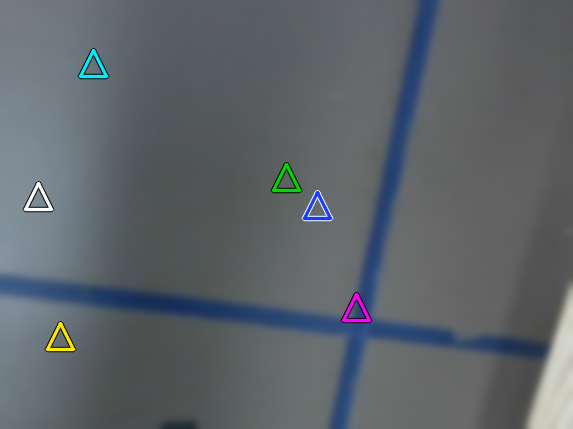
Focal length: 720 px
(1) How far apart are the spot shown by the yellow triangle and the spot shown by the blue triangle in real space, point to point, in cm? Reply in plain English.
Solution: Approximately 14.4 cm.
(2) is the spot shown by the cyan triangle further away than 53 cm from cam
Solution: no
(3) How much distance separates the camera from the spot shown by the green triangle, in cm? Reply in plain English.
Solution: Depth: 36.1 cm.
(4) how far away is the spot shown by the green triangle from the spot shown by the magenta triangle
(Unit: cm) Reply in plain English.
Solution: I get 7.9 cm.
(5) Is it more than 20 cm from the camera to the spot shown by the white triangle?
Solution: yes
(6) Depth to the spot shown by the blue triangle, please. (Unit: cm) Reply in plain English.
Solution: Estimated at 36.5 cm.
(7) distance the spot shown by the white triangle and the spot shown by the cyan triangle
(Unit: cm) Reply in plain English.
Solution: roughly 6.8 cm
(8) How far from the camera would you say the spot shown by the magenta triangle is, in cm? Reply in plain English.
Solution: It's 37.7 cm away.
